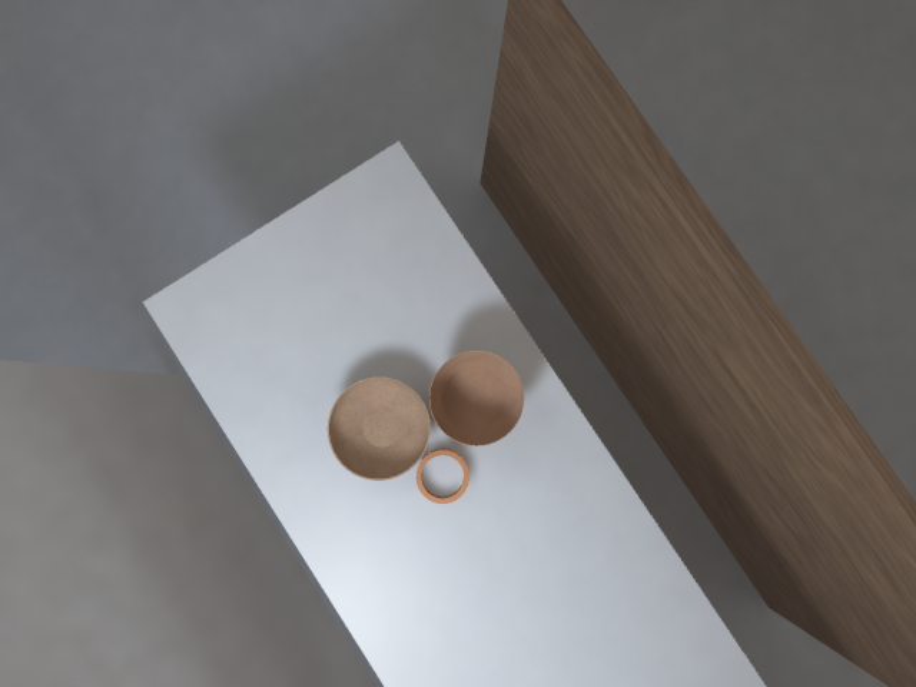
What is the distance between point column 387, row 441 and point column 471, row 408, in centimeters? 17 centimetres
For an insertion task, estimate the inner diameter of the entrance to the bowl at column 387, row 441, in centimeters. 17 centimetres
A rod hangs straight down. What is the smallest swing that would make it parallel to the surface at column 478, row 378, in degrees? 90 degrees
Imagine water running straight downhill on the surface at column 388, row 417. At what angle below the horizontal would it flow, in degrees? 1 degree
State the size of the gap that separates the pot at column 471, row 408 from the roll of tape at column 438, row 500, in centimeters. 4 centimetres
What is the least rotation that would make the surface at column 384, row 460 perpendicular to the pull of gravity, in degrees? 35 degrees
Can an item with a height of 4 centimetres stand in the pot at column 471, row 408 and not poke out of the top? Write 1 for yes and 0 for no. 1
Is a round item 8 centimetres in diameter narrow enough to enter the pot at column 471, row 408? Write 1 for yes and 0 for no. 1
